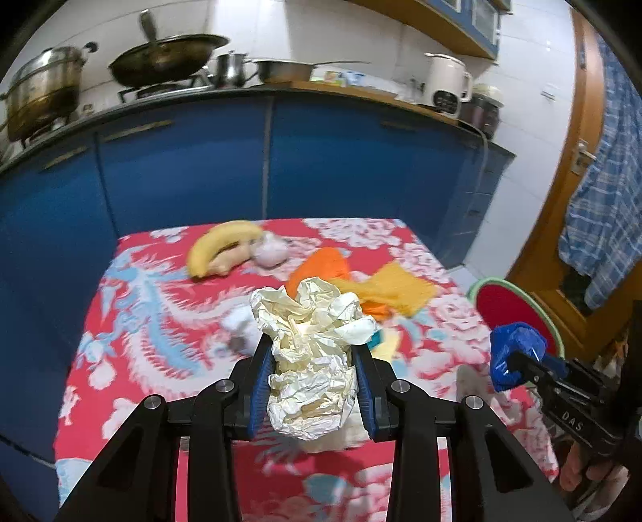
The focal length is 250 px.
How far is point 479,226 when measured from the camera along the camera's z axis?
1184mm

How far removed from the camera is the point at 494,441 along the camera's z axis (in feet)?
0.147

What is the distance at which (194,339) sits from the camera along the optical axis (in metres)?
0.242

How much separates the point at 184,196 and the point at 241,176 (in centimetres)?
13.6

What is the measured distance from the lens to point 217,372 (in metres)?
0.219

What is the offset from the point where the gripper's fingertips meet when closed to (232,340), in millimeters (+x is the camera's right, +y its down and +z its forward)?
(-89, 36, 120)

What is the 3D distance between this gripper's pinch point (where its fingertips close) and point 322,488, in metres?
0.140

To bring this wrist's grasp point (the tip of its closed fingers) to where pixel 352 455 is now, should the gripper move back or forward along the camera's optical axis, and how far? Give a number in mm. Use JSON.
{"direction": "forward", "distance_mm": 41}

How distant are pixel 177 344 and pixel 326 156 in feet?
1.734

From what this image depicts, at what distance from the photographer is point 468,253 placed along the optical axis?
1321 millimetres

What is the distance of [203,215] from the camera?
0.527m

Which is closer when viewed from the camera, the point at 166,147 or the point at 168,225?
the point at 166,147

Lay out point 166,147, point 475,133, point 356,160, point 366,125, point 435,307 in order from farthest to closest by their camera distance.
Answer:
point 475,133
point 356,160
point 366,125
point 166,147
point 435,307

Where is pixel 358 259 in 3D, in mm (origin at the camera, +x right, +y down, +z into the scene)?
(68, -25, 387)

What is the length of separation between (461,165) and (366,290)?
877mm

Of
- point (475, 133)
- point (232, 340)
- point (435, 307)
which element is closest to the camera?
point (232, 340)

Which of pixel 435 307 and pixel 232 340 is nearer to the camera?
pixel 232 340

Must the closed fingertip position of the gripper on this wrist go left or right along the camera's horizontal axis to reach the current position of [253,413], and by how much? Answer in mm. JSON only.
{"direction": "left", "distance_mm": 19}

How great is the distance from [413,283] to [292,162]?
1.303ft

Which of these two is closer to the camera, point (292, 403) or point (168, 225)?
point (292, 403)

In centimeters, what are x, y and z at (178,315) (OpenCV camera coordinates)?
(-16.5, 4.9, 26.4)

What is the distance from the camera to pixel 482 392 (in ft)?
0.721

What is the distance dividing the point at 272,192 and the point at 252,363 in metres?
0.546

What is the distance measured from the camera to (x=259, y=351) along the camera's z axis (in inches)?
3.69

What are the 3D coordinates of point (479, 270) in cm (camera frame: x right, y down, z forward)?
(100.8, -2.7, 128.3)

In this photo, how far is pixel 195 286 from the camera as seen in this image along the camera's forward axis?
302mm

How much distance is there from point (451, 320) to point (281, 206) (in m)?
0.476
